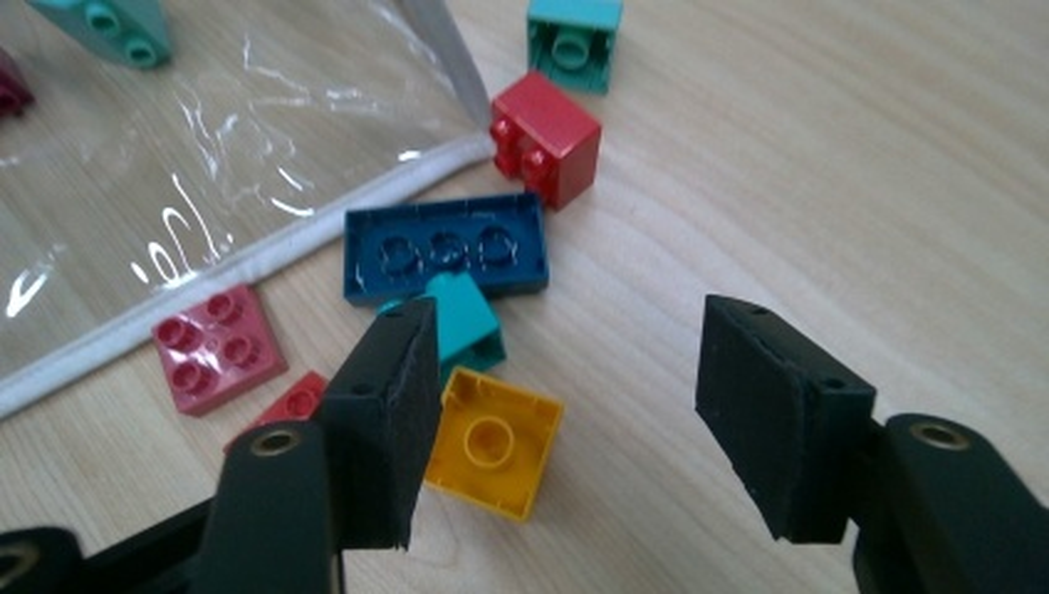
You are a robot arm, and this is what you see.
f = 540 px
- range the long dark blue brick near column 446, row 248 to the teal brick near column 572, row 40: 0.086 m
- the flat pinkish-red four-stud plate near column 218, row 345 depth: 0.165 m
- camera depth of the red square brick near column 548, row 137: 0.163 m
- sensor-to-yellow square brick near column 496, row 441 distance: 0.143 m
